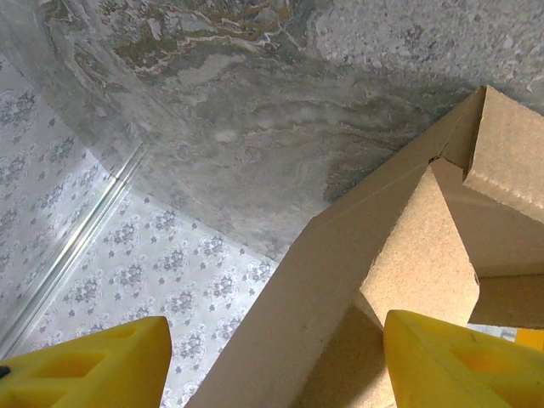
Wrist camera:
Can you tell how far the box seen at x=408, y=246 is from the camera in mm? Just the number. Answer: 115
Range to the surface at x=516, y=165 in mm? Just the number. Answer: 110
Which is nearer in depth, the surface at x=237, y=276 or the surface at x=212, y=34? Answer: surface at x=212, y=34
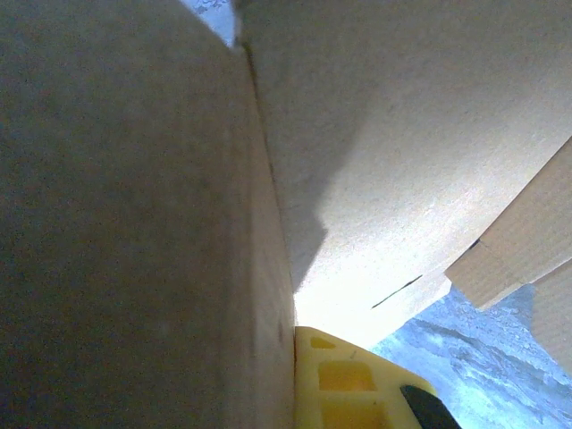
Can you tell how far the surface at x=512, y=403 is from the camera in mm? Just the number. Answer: 299
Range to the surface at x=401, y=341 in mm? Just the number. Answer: 473
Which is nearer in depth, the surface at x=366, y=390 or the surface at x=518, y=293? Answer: surface at x=366, y=390
